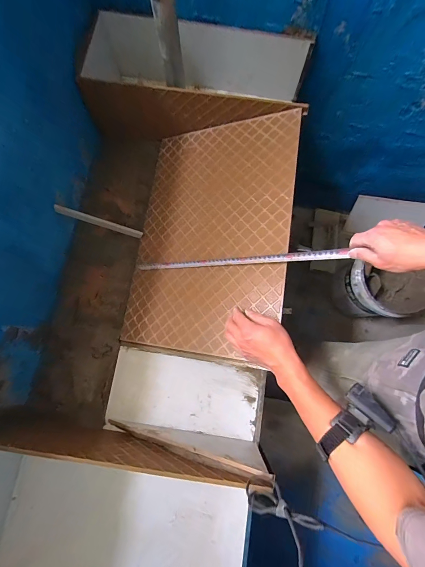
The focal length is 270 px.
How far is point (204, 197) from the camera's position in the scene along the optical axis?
69.9cm

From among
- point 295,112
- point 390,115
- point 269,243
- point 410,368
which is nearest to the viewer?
point 410,368

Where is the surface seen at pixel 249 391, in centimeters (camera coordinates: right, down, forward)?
(9.4, 27.5, 66.8)

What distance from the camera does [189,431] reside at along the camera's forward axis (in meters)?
0.643

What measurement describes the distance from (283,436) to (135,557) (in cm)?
72.1

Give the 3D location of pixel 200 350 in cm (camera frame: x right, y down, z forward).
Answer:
(-2.5, 15.1, 59.0)

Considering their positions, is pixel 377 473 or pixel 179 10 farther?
pixel 179 10

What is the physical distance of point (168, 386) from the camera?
67.7 centimetres

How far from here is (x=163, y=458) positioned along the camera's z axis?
0.531m

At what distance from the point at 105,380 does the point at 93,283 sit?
10.51 inches

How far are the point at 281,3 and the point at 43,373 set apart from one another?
107.5 centimetres

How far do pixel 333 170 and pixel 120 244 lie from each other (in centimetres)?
92.8

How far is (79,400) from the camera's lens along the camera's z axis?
0.682 metres

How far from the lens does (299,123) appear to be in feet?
2.098

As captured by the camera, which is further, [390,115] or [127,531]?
[390,115]

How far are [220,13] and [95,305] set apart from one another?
80.4 centimetres

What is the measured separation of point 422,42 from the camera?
687 millimetres

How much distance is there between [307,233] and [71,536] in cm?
144.3

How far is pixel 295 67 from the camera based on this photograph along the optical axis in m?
0.770

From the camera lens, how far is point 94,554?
589mm

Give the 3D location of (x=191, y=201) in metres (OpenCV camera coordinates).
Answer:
(-0.055, -0.209, 0.715)

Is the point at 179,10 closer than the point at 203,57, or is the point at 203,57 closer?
the point at 179,10

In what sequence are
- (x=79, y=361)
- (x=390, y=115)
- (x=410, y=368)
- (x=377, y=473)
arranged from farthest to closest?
(x=390, y=115) → (x=79, y=361) → (x=410, y=368) → (x=377, y=473)
